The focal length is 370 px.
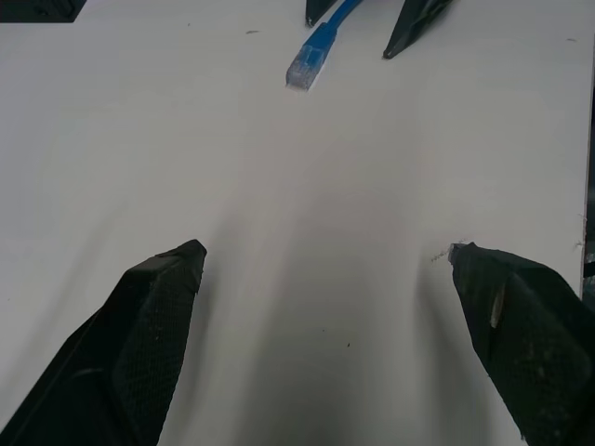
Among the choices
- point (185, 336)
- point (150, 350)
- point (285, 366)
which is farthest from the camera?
point (285, 366)

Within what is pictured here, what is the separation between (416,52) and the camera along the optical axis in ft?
0.584

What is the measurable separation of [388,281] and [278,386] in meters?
0.051

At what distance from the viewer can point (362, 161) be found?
152 millimetres

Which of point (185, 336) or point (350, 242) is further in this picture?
point (350, 242)

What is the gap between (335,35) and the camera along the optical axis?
0.618 feet

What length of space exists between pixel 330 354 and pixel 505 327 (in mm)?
59

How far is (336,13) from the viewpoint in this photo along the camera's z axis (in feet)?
0.635

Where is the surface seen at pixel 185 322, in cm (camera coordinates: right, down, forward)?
(-2.7, 2.4, 9.0)

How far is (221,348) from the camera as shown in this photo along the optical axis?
12.3 centimetres

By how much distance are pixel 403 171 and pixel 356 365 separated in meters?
0.077

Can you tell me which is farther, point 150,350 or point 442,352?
point 442,352

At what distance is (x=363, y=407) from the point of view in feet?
0.363

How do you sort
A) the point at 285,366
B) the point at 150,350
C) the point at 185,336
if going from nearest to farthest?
the point at 150,350
the point at 185,336
the point at 285,366

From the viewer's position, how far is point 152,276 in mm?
74

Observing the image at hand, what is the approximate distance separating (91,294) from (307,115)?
0.116 metres

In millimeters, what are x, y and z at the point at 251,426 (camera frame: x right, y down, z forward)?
(-14, 62, 111)

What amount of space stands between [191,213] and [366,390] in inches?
3.64

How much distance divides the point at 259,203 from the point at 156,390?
87 mm

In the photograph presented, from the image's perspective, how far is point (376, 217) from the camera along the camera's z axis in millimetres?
140

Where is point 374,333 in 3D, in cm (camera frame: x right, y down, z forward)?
(2.5, 3.6, 12.1)

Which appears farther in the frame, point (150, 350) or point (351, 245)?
point (351, 245)

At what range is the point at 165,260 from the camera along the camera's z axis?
0.086 m
